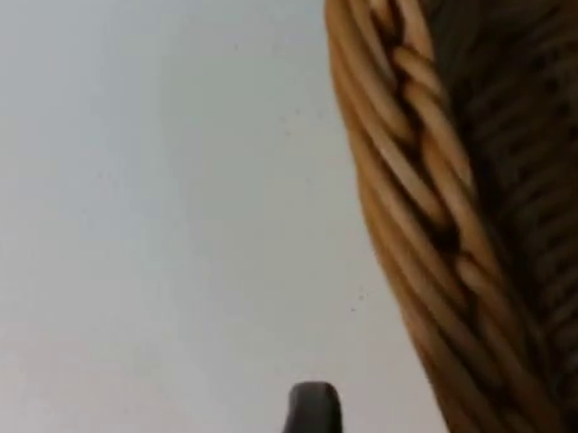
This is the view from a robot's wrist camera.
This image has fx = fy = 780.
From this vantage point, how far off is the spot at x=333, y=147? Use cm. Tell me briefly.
The spot at x=333, y=147 sits 18.8 cm from the camera.

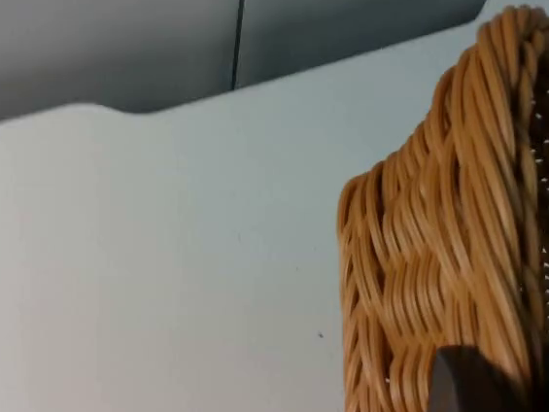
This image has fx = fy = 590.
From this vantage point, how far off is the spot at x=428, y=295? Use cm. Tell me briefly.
The spot at x=428, y=295 sits 14.5 cm from the camera.

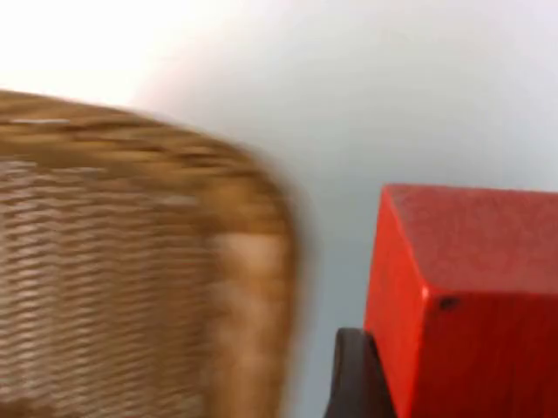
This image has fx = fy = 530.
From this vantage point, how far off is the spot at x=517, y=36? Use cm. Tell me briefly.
The spot at x=517, y=36 sits 21.7 cm from the camera.

